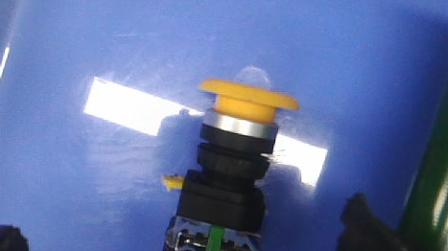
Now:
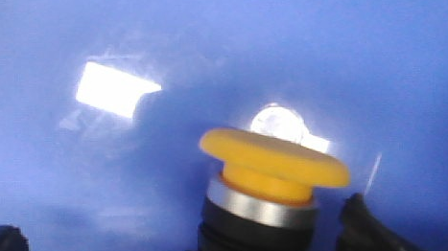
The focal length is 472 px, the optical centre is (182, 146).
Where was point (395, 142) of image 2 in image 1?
[336, 91]
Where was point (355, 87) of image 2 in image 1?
[308, 53]
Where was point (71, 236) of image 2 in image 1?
[108, 160]
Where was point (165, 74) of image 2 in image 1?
[176, 45]
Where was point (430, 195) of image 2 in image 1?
[360, 129]
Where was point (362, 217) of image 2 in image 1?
on the gripper
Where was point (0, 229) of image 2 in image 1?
on the gripper
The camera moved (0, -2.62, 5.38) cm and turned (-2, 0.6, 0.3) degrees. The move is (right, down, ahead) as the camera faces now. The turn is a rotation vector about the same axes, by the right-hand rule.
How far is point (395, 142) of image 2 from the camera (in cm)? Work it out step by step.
Same point in image 1: (336, 91)
Lens distortion: small
With the camera's turn undone = (336, 91) rotated by (2, -0.6, -0.3) degrees = (331, 74)
Parallax in y = 74 - 142 = -68 px
Pixels from centre = 74 - 146 = -72 px
Depth = (focal length * move down - pixels from centre * move ahead) / parallax = (472 * (-2.62) - (-72) * 5.38) / (-68) = (-1236.64 - (-387.36)) / (-68) = -849.28 / (-68) = 12.5 cm
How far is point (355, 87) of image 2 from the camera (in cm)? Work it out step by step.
Same point in image 1: (308, 53)
Lens distortion: small
With the camera's turn undone = (308, 53) rotated by (2, -0.6, -0.3) degrees = (303, 35)
Parallax in x = 303 - 355 = -52 px
Pixels from centre = 303 - 182 = 121 px
Depth = (focal length * move right - pixels from centre * move ahead) / parallax = (472 * 0 - 121 * 5.38) / (-52) = (0 - 650.98) / (-52) = -650.98 / (-52) = 12.5 cm
